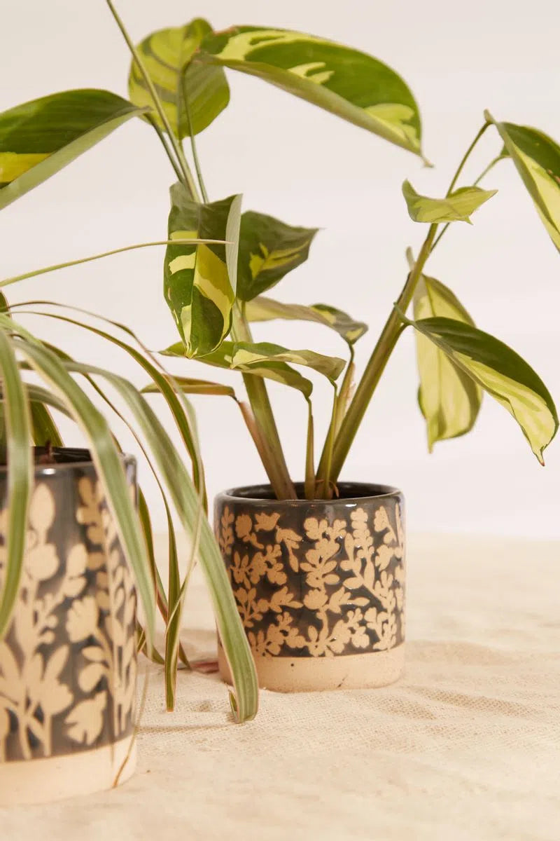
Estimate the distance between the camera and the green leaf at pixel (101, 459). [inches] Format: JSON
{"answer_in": 30.5}
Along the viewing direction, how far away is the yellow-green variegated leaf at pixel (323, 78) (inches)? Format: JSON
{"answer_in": 35.9}
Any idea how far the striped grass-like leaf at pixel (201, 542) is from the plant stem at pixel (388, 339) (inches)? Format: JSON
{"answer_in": 10.6}
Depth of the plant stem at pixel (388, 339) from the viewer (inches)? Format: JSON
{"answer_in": 41.1}
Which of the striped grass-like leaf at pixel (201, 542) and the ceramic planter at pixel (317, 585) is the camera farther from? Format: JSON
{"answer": "ceramic planter"}
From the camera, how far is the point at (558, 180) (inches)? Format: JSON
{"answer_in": 35.9}
